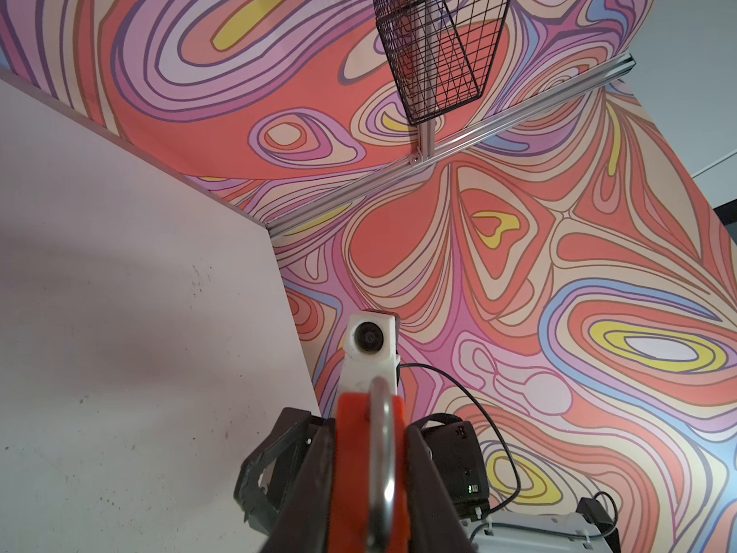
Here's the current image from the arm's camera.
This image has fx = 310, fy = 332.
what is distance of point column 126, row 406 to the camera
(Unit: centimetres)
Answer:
30.3 cm
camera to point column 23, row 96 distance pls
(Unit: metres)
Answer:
0.312 m
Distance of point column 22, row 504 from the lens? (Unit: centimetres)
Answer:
21.4 cm
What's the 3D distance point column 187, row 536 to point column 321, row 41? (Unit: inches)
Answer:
23.2 in
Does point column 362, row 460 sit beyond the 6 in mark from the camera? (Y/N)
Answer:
N
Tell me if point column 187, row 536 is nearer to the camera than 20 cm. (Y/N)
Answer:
N
